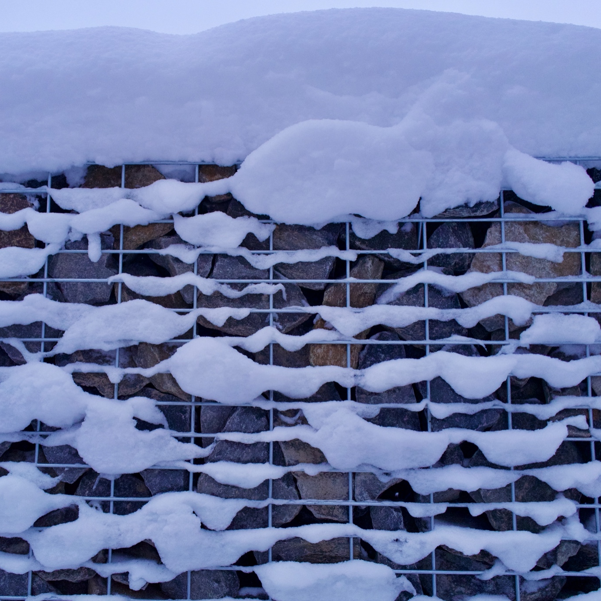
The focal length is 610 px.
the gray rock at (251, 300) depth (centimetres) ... 82.7
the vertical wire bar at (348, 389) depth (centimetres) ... 81.5
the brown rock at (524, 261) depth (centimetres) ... 83.0
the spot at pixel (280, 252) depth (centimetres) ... 81.9
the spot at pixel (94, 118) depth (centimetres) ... 82.0
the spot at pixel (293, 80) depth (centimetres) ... 80.9
